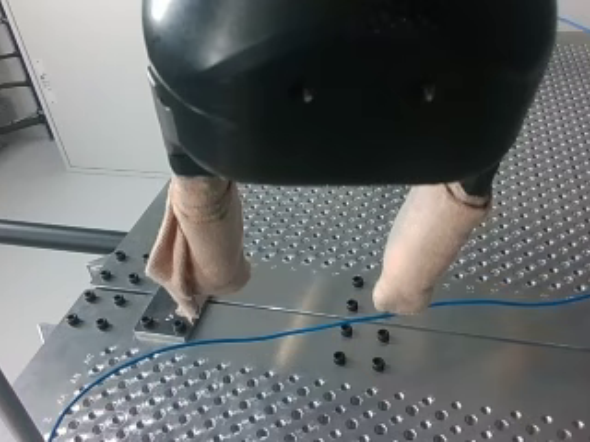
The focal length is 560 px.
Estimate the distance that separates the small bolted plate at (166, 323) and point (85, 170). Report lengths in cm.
169.8 centimeters.
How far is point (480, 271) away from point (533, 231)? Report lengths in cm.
8.5 centimeters.
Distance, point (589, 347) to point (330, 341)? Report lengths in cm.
19.8 centimeters.
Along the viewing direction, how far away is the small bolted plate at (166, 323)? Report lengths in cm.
47.9 centimeters.
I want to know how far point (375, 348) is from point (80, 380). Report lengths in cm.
23.7 centimeters.
